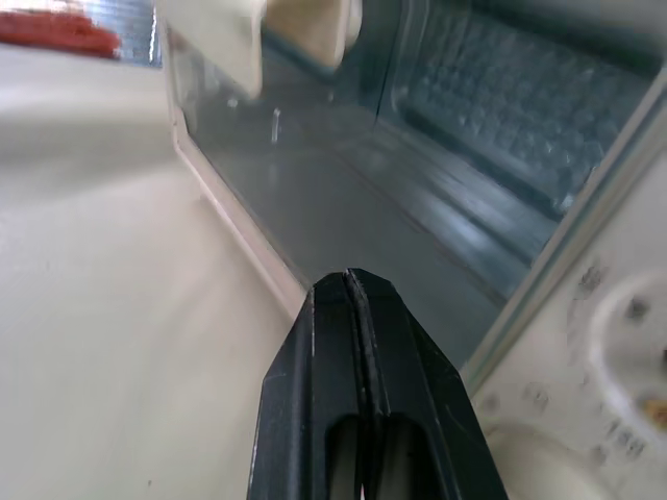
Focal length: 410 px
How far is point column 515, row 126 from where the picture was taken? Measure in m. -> The depth of point column 515, row 126 is 0.282 m.
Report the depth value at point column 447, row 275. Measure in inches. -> From where the picture was taken, point column 447, row 275 is about 10.9 in away.
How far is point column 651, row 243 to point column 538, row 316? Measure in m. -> Straight-line distance, point column 651, row 243 to point column 538, row 316: 0.036 m.
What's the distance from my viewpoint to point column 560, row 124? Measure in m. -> Point column 560, row 124 sits 0.270 m from the camera.
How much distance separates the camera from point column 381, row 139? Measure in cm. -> Measured from the camera, point column 381, row 139 is 36.6 cm away.
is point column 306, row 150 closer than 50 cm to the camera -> Yes.
